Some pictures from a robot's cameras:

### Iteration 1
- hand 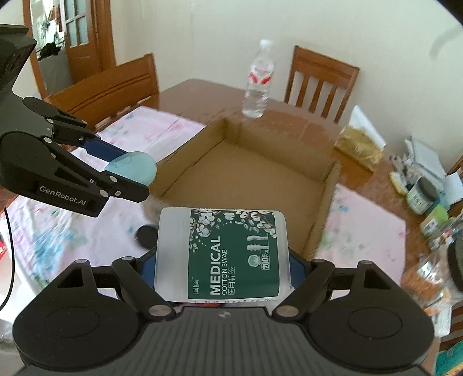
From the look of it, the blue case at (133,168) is 186 mm from the camera.
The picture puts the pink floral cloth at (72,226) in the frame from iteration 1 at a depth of 308 mm.
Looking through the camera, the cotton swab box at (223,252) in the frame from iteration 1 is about 115 mm away.

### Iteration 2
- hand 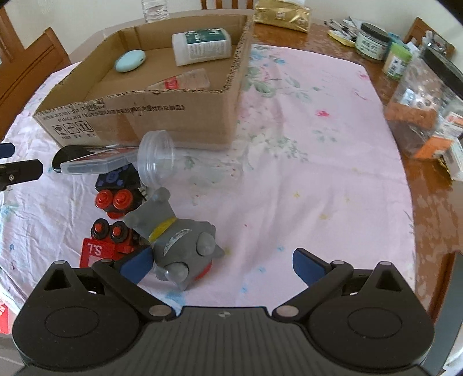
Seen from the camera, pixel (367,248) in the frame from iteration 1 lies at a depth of 324 mm.
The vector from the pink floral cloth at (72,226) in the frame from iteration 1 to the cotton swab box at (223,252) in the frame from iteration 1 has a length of 327 mm.

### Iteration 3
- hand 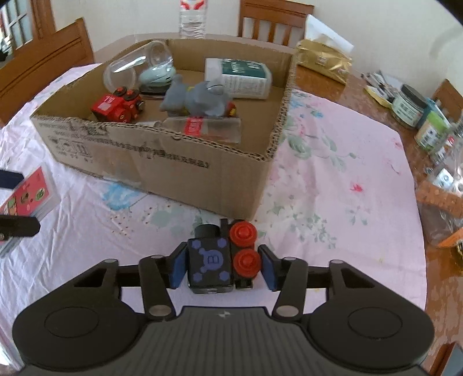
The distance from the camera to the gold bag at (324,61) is 353 mm.
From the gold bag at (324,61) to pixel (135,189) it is 442 mm.
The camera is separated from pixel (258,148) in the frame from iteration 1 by 435 mm.
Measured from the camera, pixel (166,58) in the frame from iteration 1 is 1392 mm away.
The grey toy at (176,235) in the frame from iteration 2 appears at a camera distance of 128 mm.
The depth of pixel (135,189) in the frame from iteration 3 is 194 mm.
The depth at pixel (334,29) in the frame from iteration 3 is 769 mm.
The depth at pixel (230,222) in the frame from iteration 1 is 124 mm.
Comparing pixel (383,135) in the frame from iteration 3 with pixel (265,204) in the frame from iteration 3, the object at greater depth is pixel (383,135) in the frame from iteration 3.
